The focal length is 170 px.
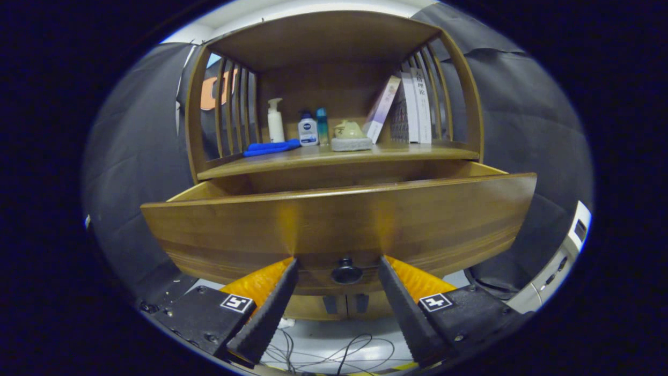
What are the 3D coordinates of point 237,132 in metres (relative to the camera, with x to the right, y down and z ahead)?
(-0.274, -0.181, 0.413)

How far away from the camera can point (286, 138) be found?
1.852 feet

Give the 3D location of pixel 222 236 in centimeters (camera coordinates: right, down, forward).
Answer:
(-11.0, 5.4, 13.6)

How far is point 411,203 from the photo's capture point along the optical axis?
0.12 metres

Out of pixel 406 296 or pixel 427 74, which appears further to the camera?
pixel 427 74

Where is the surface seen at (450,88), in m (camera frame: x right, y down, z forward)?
(0.672, -0.677, 0.651)

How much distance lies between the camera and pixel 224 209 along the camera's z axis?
125 mm

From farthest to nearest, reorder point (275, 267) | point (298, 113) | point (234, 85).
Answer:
point (298, 113) → point (234, 85) → point (275, 267)

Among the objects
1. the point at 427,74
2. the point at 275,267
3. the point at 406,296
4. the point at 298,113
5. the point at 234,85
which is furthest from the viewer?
the point at 298,113

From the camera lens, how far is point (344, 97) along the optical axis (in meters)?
0.51

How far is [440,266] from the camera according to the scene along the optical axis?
15.1 centimetres

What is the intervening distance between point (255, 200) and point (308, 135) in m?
0.45

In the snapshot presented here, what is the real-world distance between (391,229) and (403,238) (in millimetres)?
18

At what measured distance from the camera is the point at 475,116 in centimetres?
21.5

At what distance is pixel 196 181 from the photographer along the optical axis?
25.0 cm

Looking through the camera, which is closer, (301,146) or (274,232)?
(274,232)

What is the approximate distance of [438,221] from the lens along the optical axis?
12.9 centimetres

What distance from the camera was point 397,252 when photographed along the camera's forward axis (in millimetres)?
141

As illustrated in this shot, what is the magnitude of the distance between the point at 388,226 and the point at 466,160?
0.26 meters

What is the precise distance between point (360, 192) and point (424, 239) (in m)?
0.08

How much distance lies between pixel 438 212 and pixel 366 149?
189mm

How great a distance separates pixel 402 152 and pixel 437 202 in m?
0.15

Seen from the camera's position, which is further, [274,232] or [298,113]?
[298,113]
